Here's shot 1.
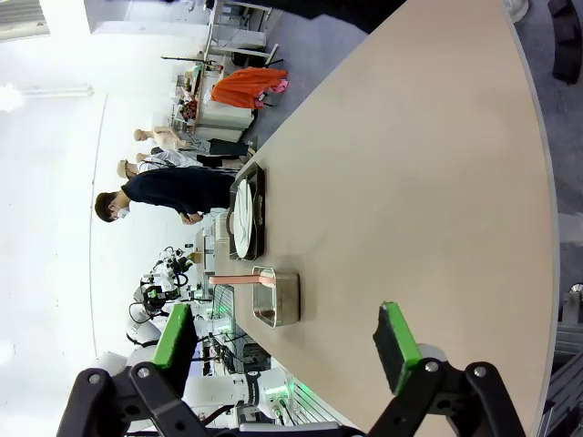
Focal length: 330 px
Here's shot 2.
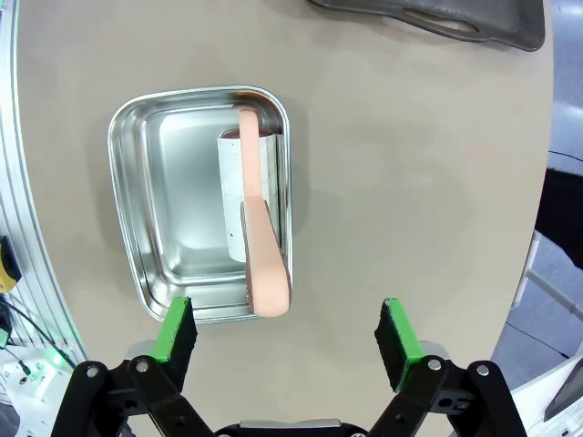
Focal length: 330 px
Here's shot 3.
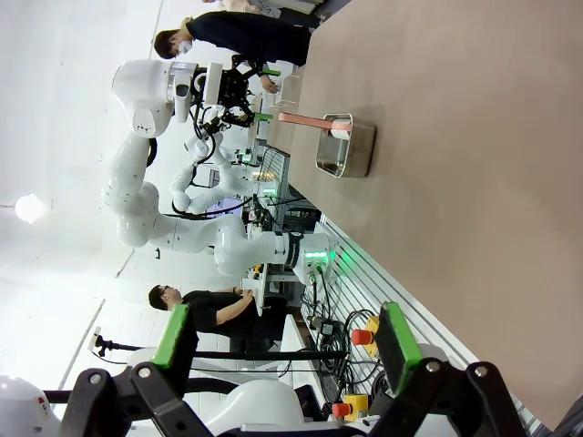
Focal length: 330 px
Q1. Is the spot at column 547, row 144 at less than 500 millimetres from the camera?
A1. Yes.

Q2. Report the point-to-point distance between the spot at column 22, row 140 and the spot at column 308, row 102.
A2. Around 4683 millimetres.

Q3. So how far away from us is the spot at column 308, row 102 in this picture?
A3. Around 1083 millimetres.

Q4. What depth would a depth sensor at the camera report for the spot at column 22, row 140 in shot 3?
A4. Around 3488 millimetres.

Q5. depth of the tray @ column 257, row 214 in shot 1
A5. Around 943 millimetres.

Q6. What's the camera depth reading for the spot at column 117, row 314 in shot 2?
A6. Around 312 millimetres.

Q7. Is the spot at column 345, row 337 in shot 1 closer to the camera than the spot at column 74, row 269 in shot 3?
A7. Yes.

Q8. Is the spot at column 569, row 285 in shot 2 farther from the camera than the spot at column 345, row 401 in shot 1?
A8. Yes.

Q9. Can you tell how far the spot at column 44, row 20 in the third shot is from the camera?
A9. Around 3062 millimetres.

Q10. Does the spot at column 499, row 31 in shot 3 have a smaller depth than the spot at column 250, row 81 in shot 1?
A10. Yes.

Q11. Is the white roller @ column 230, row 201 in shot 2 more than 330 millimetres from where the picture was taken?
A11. No.

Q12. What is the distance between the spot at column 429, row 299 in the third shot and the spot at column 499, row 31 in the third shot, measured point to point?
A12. Around 364 millimetres.

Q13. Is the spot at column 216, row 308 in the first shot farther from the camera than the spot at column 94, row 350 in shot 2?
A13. Yes.

